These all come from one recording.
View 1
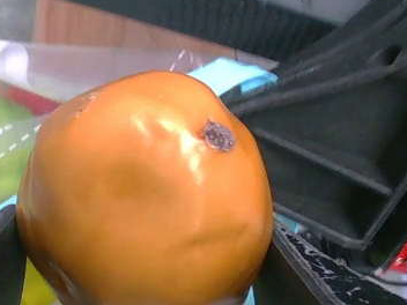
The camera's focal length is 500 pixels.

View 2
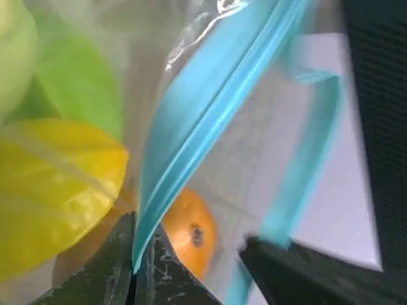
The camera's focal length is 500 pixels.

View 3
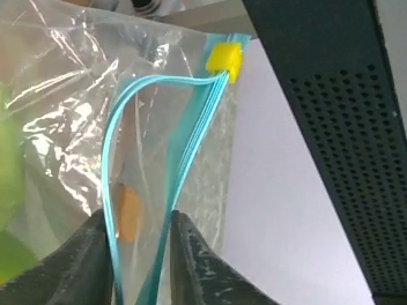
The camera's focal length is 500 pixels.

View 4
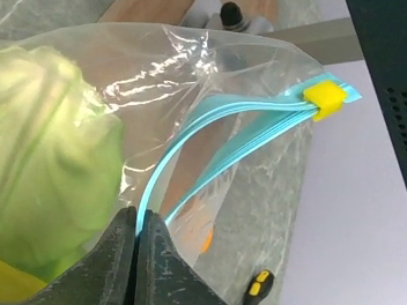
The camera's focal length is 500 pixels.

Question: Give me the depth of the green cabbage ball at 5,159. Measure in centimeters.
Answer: 20.2 cm.

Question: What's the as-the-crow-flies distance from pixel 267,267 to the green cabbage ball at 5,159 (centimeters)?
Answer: 69.6 cm.

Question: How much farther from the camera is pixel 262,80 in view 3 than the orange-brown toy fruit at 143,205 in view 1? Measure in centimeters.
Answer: 95.6 cm.

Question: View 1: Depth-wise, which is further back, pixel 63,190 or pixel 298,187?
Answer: Pixel 298,187.

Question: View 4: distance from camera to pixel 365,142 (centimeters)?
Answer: 99.5 cm.

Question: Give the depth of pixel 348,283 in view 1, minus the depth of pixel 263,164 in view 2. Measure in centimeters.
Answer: -94.9 cm.

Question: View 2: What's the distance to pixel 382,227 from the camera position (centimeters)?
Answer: 31.4 cm.

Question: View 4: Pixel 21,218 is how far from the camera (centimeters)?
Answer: 20.0 cm.

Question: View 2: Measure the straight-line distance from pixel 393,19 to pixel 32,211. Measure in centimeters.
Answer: 16.9 cm.

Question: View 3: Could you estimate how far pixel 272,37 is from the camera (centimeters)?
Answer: 19.1 cm.

